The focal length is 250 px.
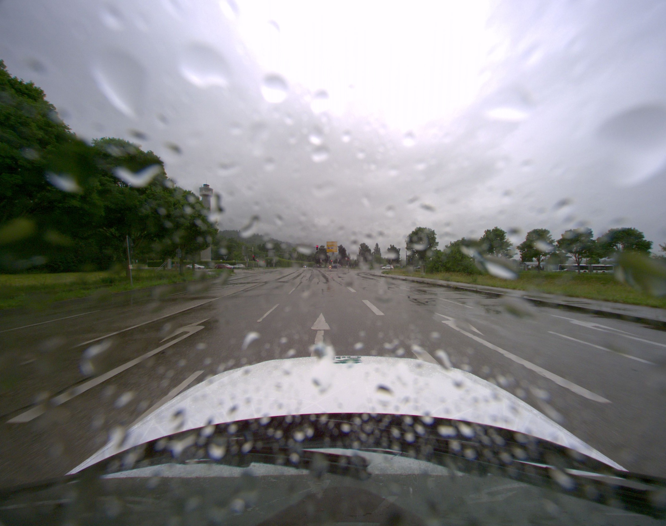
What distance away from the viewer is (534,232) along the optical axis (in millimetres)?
53933

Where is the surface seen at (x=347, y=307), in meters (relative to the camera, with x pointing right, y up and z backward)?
(0.33, -1.56, -8.62)

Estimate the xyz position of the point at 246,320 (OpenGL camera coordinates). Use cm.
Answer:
(-251, -161, -683)

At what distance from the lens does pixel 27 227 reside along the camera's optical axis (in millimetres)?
15716

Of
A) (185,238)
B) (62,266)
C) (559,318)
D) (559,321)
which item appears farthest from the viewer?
(62,266)

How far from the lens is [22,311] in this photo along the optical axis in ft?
31.0

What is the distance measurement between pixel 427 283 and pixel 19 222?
2734cm

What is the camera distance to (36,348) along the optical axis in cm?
488

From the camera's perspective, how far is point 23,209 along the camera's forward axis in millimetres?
15745

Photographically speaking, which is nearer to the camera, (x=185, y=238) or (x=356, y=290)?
(x=356, y=290)

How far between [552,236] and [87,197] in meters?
71.4

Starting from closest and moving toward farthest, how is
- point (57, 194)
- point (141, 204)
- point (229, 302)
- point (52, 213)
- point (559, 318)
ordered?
point (559, 318) < point (229, 302) < point (57, 194) < point (52, 213) < point (141, 204)

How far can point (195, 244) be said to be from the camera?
38171 mm

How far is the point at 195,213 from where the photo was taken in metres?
29.6

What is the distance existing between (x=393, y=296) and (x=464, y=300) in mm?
2939

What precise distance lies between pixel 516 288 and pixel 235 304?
14.2 meters

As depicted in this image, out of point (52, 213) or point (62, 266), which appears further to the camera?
point (62, 266)

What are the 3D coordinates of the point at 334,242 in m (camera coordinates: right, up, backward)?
(-0.64, 4.47, -60.33)

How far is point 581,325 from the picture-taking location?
6.07 m

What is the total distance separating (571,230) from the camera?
5444 centimetres

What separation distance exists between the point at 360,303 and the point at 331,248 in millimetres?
51382

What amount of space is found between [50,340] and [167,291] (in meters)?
14.9
